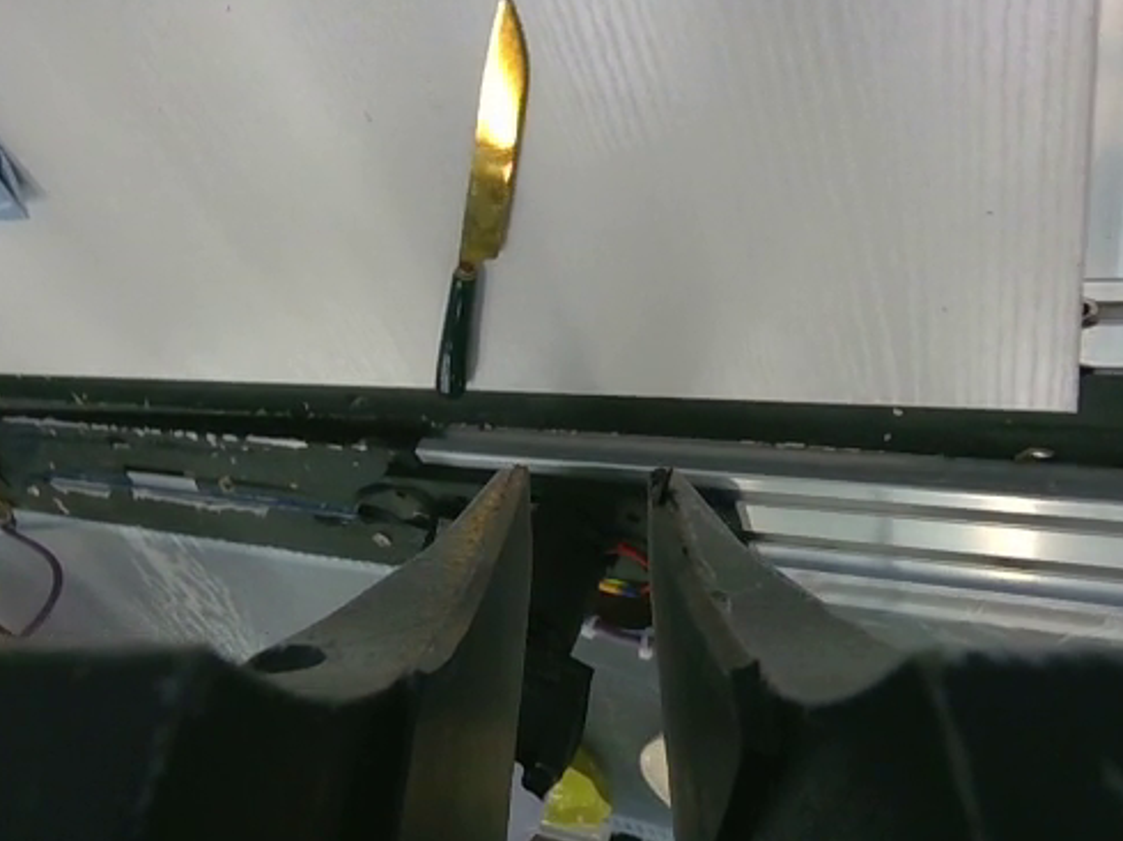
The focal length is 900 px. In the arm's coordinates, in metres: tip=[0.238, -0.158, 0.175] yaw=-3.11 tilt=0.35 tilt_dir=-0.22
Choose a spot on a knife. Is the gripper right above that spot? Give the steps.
Knife: at (504, 76)
Spot straight below the gripper: (779, 51)
Error right in the image ≈ -0.089 m
Error up in the image ≈ -0.022 m
Image right, in the arm's axes = (cos(yaw), sin(yaw)) = (cos(-3.11), sin(-3.11)) = (-1.000, -0.032)
Image up, in the arm's axes = (-sin(yaw), cos(yaw)) = (0.032, -1.000)
Move = error right * image right + error up * image up = -0.089 * (-1.000, -0.032) + (-0.022) * (0.032, -1.000) = (0.088, 0.025) m
Goal = tip + move = (0.238, -0.158) + (0.088, 0.025) = (0.326, -0.133) m
Length of the move = sqrt(0.088^2 + 0.025^2) = 0.091 m
Lined up (within 0.02 m)? 0.091 >= 0.02, so no
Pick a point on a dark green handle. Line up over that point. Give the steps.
Dark green handle: at (458, 325)
Spot straight below the gripper: (779, 51)
Error right in the image ≈ -0.117 m
Error up in the image ≈ -0.138 m
Image right, in the arm's axes = (cos(yaw), sin(yaw)) = (cos(-3.11), sin(-3.11)) = (-1.000, -0.032)
Image up, in the arm's axes = (-sin(yaw), cos(yaw)) = (0.032, -1.000)
Move = error right * image right + error up * image up = -0.117 * (-1.000, -0.032) + (-0.138) * (0.032, -1.000) = (0.113, 0.142) m
Goal = tip + move = (0.238, -0.158) + (0.113, 0.142) = (0.351, -0.016) m
Length of the move = sqrt(0.113^2 + 0.142^2) = 0.181 m
Lined up before the move (within 0.02 m)? 0.181 >= 0.02, so no
